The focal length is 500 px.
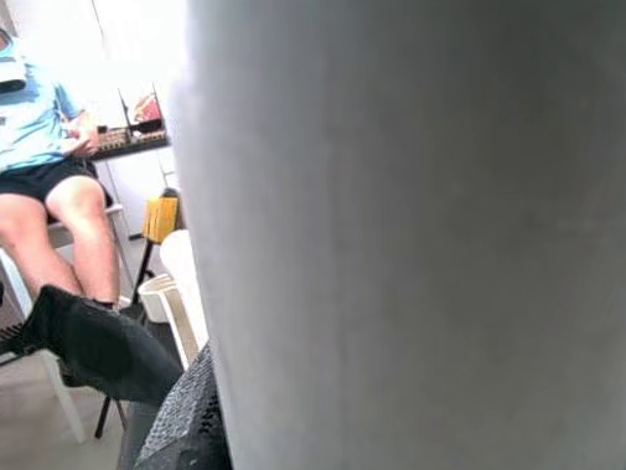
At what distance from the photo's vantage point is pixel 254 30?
0.04 metres

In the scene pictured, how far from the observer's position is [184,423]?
65 millimetres

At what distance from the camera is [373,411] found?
0.05 metres

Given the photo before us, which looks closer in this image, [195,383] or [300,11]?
[300,11]

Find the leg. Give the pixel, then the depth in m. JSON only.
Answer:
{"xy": [438, 212], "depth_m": 0.044}

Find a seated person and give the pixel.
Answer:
(30,151)

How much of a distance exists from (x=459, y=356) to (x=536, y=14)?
32 millimetres

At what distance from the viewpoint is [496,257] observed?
0.04 m

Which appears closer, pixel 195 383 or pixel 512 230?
pixel 512 230

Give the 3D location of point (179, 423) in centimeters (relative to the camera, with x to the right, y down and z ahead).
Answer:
(-1.7, 2.4, 6.5)

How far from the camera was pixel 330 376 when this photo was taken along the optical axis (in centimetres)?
5.4

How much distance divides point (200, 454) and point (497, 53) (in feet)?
0.18

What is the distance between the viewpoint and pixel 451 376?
0.167ft

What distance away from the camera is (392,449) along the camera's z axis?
0.06 m

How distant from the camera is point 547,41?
3.9 cm

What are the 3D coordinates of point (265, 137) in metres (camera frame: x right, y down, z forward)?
(-0.004, -0.009, 0.047)
